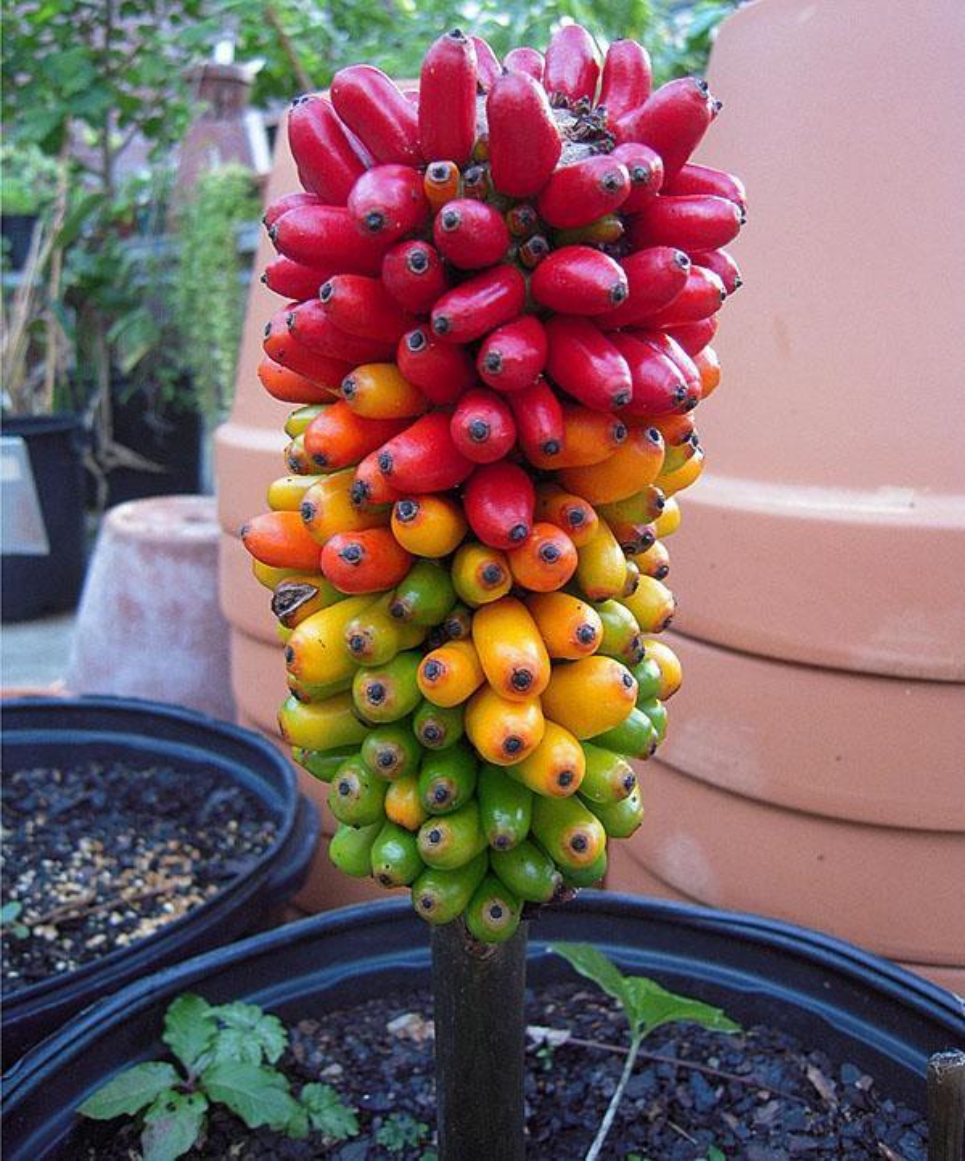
1. In the actual world, the terracotta pot seen at (155, 608) is how far from the fruit cluster seen at (486, 455)?
It comes to 66.7 cm.
2. What's the camera's distance to the fruit cluster seen at (486, 455)?
Looks like 48.7 cm.
3. What's the distance to the terracotta pot seen at (155, 608) from the camera position?
It's about 111.8 cm away.
4. For this image, determine the depth of the spot at (324, 951).
70.9 cm.
5. How far does the camera sit from the spot at (960, 619)?
That's 66.5 cm.
6. Along the viewing direction, how far away is the black plastic pot seen at (153, 446)?
I'd say 216.7 cm.
7. Tell me the distance from the camera to the spot at (164, 550).
110.9 cm from the camera.
